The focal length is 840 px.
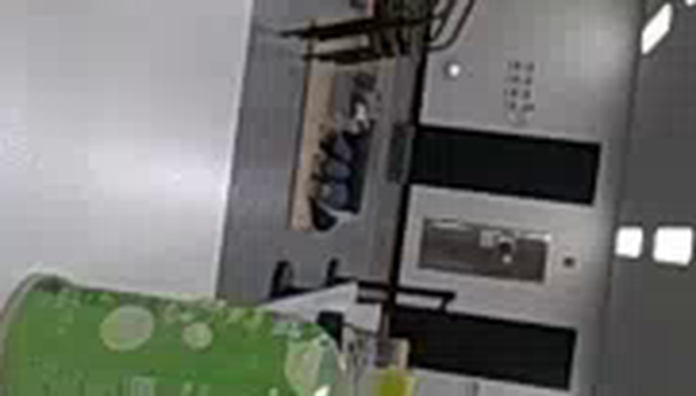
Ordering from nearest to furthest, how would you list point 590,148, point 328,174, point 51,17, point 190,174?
point 51,17 → point 190,174 → point 328,174 → point 590,148

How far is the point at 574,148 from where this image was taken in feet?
30.719

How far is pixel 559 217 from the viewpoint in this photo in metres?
9.388

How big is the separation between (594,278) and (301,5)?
6.207m

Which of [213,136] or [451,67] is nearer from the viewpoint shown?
[213,136]

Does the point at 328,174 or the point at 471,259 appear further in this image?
the point at 471,259

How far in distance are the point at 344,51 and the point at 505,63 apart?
557.2 cm

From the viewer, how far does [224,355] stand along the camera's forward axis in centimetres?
30.1

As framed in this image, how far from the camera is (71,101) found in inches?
14.36

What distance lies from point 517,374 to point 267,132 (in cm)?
644.1

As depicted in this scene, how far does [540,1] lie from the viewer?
9.396 metres

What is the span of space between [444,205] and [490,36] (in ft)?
6.513

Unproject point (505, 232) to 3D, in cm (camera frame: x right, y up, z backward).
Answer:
(179.7, -40.1, -946.0)

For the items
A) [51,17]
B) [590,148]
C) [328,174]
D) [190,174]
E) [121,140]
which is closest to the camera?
[51,17]

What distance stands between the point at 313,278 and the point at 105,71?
16.135ft

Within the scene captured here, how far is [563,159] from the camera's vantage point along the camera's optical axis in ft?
30.802

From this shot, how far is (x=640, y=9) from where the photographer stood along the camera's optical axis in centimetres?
923.9

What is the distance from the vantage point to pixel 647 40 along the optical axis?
30.139ft

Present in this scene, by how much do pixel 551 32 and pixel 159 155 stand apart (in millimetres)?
9415

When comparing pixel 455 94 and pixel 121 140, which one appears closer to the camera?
pixel 121 140

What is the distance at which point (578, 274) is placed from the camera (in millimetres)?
9371

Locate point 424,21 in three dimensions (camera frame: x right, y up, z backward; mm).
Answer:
(352, 803, -3819)

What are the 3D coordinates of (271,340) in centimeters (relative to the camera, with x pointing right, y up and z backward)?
(-2.8, -5.2, -30.4)
